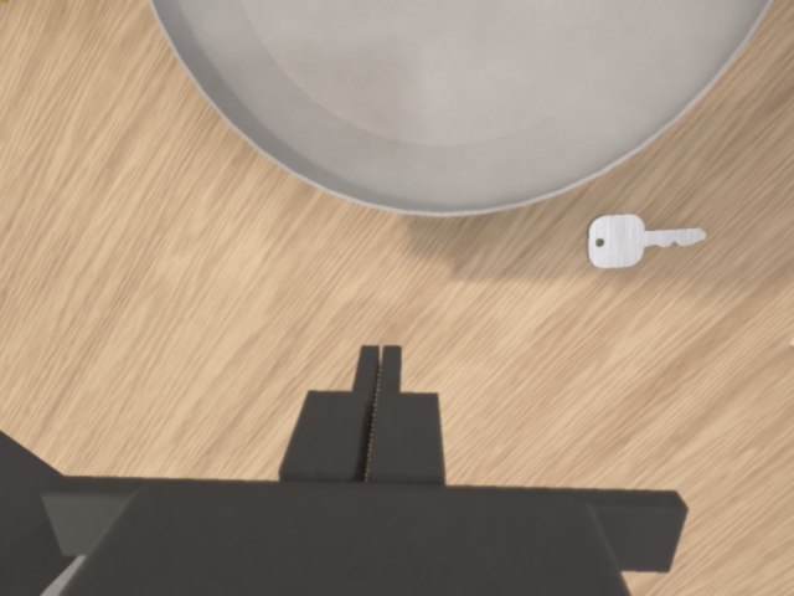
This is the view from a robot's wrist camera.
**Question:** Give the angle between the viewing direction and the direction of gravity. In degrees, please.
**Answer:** 15°

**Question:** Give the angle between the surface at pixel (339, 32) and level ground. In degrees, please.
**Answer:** 0°

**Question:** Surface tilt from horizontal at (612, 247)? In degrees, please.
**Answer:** 0°

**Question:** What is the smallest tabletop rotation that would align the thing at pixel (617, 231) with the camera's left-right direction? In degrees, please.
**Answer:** 4°

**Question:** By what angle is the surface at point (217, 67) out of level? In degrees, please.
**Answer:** 37°

